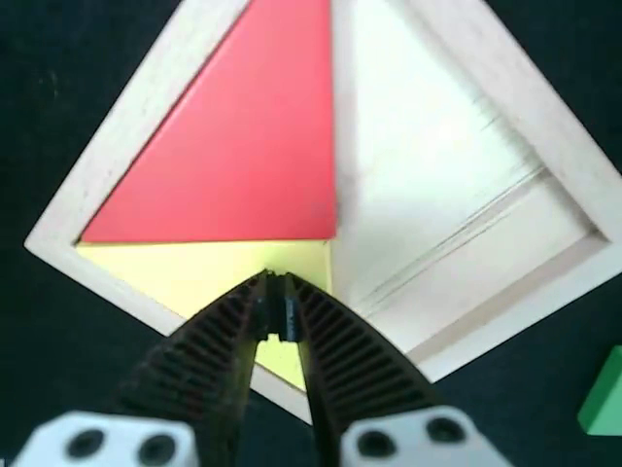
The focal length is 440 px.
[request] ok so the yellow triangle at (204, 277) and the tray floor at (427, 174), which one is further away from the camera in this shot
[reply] the yellow triangle
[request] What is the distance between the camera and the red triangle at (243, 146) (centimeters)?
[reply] 11.4 cm
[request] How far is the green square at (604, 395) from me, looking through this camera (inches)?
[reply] 6.1 in
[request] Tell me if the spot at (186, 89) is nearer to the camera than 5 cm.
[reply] no
